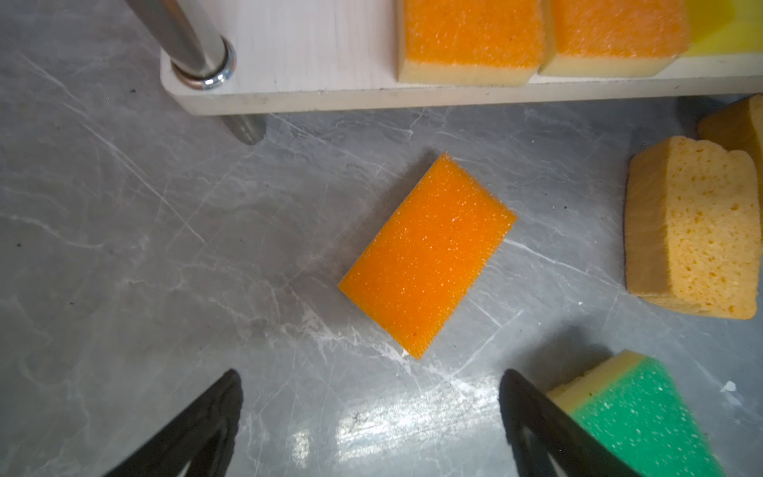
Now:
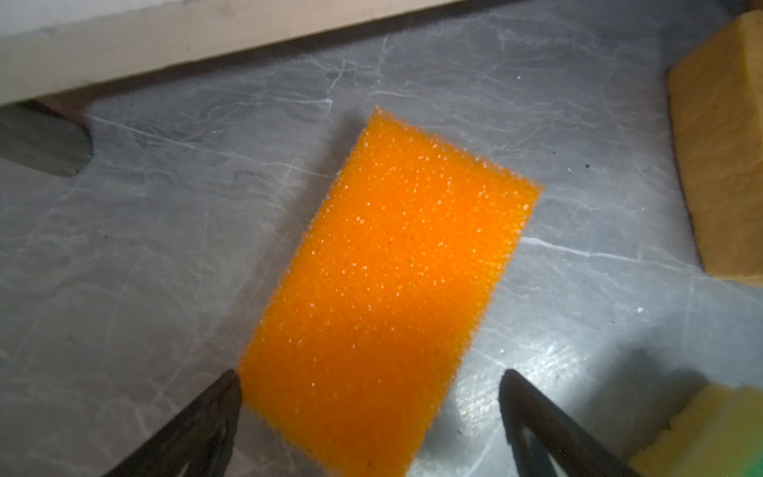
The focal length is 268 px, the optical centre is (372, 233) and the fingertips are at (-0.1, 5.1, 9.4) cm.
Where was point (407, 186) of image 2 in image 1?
[454, 199]
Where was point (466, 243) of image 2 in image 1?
[478, 236]
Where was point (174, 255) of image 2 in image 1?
[305, 205]
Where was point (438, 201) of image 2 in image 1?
[468, 211]
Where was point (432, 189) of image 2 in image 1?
[466, 204]
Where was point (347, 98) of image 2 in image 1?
[422, 132]
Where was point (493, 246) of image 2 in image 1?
[490, 240]
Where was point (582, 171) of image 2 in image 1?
[561, 210]
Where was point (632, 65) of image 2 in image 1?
[608, 149]
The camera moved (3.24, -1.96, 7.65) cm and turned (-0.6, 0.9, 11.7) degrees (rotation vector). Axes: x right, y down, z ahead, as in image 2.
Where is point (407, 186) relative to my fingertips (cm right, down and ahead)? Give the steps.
In image 1: (454, 199)
Lens distortion: small
Without the rotation = (454, 199) rotated by (0.6, -0.9, -11.7) degrees = (441, 181)
Parallax in x = 441 - 407 = 34 px
Pixels from centre = 441 - 372 = 69 px
Depth = (focal length * move right - pixels from centre * move ahead) / parallax = (268 * 3.24 - 69 * 7.65) / 34 = (868.32 - 527.85) / 34 = 340.47 / 34 = 10.0 cm
Right of the camera = (x - centre x) * depth / focal length = (407 - 372) * 10.0 / 268 = 1.3 cm
Down from the camera = (y - centre y) * depth / focal length = (186 - 233) * 10.0 / 268 = -1.8 cm
From the fingertips = (right, down, depth) - fingertips = (1.3, -1.8, 10.0) - (-0.1, 5.1, 9.4) = (1.4, -6.9, 0.6) cm
Would the fingertips close on that exact spot? no
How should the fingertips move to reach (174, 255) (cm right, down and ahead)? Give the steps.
In image 1: (305, 205)
Lens distortion: small
Without the rotation = (305, 205) rotated by (0.6, -0.9, -11.7) degrees = (296, 217)
Parallax in x = 296 - 174 = 122 px
Pixels from centre = 296 - 372 = -76 px
Depth = (focal length * move right - pixels from centre * move ahead) / parallax = (268 * 3.24 - (-76) * 7.65) / 122 = (868.32 - (-581.4)) / 122 = 1449.72 / 122 = 11.9 cm
Right of the camera = (x - centre x) * depth / focal length = (174 - 372) * 11.9 / 268 = -8.8 cm
Down from the camera = (y - centre y) * depth / focal length = (255 - 233) * 11.9 / 268 = 1.0 cm
From the fingertips = (right, down, depth) - fingertips = (-8.8, 1.0, 11.9) - (-0.1, 5.1, 9.4) = (-8.7, -4.1, 2.5) cm
Would the fingertips close on that exact spot? no
